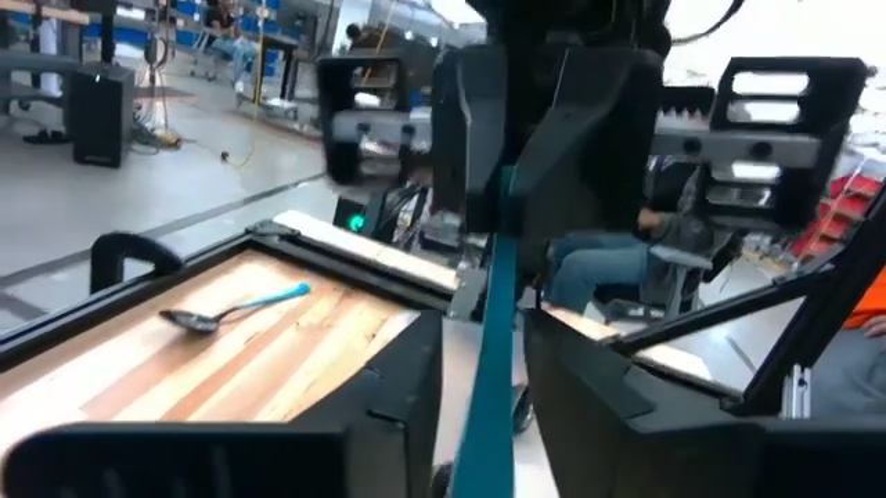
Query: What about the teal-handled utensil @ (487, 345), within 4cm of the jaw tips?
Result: yes
